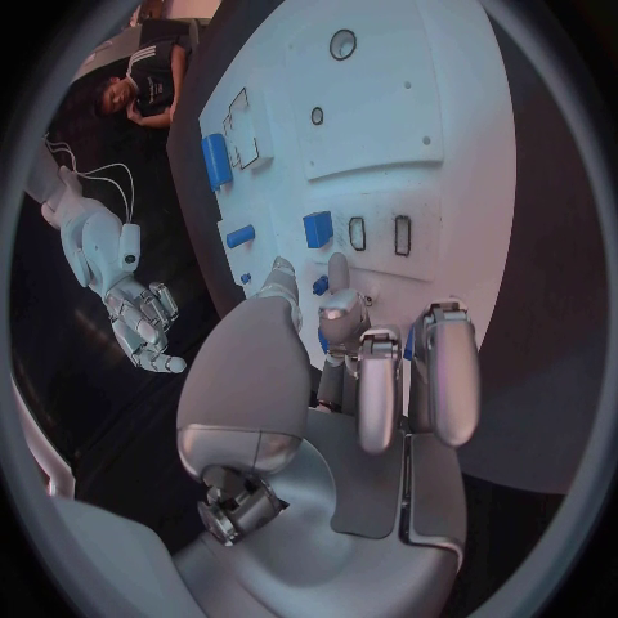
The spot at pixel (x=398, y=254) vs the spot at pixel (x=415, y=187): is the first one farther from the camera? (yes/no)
Yes.
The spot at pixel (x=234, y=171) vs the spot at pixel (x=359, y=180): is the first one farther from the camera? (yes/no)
Yes.
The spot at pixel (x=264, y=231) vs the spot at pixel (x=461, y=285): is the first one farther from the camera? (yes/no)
Yes.
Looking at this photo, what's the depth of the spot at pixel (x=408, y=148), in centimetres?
8.2 cm.
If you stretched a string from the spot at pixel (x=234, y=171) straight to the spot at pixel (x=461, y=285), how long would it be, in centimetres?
27.8 cm.
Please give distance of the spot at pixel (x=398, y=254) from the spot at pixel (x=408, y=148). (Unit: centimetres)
5.9 cm.
